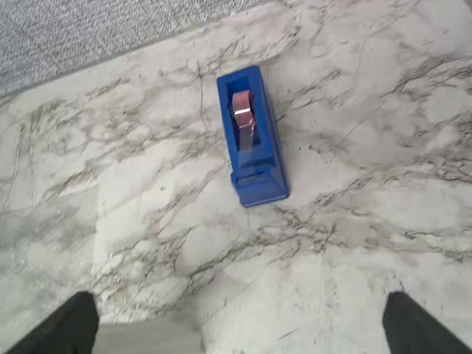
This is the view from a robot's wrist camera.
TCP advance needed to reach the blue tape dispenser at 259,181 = 0.212 m
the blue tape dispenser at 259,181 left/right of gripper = right
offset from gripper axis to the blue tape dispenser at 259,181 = right: 0.017 m, down: 0.094 m
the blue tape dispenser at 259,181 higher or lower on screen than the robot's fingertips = higher
